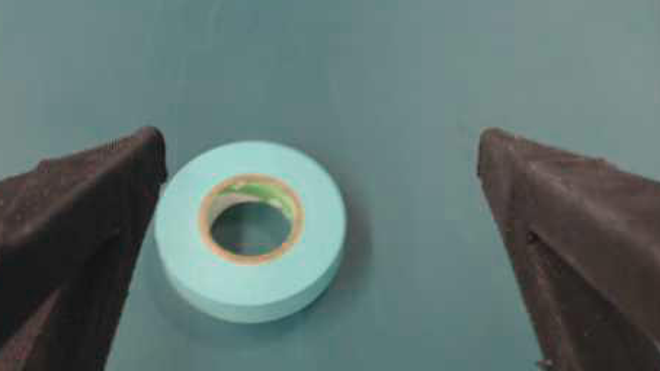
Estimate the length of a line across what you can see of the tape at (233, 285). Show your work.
Physical span ≈ 5.3 cm
Edge pixels: (250, 143), (250, 322)
Apparent span = 322 - 143 = 179 px
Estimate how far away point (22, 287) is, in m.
0.10
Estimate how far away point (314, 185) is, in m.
0.27
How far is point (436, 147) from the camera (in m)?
0.30
